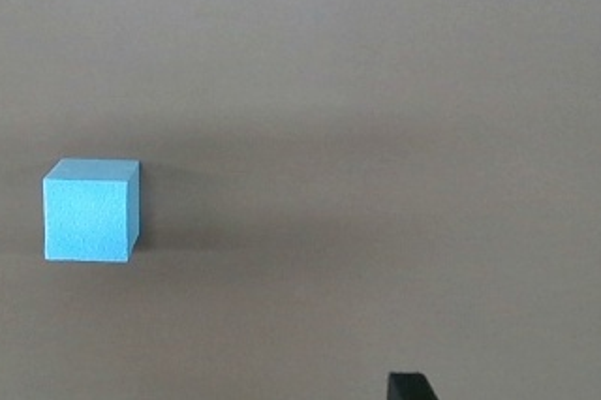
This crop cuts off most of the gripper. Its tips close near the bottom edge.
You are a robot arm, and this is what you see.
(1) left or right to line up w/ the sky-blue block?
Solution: left
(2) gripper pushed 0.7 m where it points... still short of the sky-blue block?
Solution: Nope.
